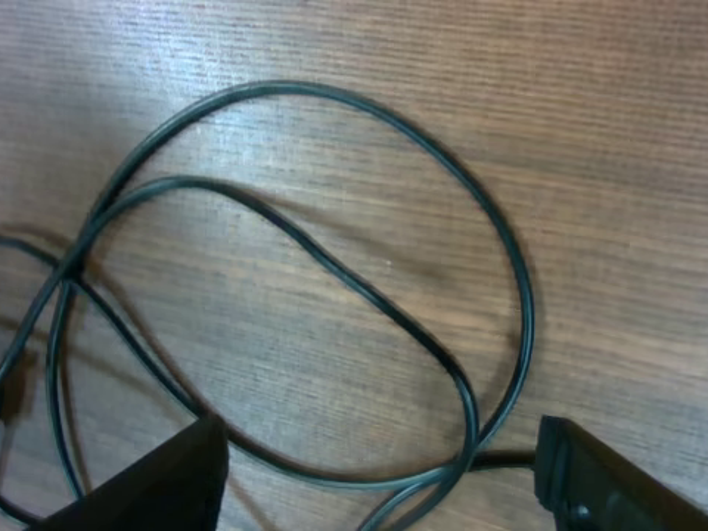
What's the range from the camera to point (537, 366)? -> 12.8 cm
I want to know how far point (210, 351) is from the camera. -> 16.0 cm
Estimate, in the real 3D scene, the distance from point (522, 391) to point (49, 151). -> 16.9 cm
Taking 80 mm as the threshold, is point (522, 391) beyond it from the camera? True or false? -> true
